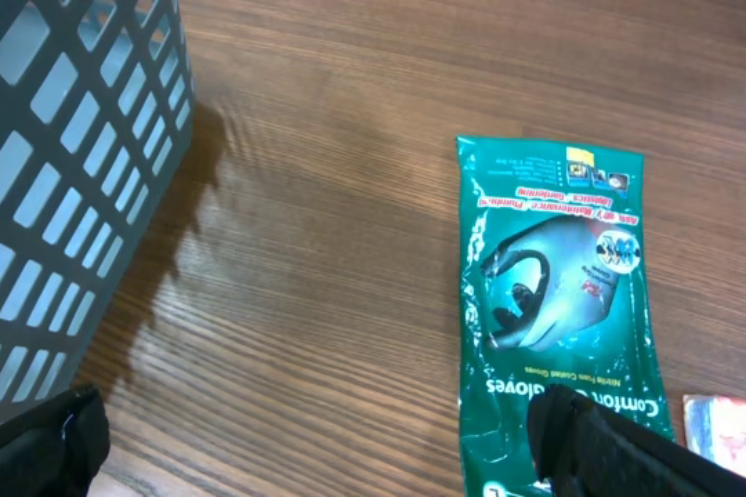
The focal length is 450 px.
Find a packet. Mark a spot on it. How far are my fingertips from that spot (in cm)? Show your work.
Where the fingertips would meet: at (319, 409), depth ≈ 9.5 cm
Packet: at (554, 296), depth ≈ 30.0 cm
Forward = object depth - fingertip depth = 30.0 - 9.5 = 20.5 cm
Right of the fingertips ≈ 15.6 cm
Down from the fingertips ≈ -0.3 cm
Distance = sqrt(forward^2 + right^2 + down^2) = sqrt(20.5^2 + 15.6^2 + (-0.3)^2) = 25.8 cm
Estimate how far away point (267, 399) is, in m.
0.293
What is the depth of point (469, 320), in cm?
29.9
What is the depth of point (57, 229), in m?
0.205
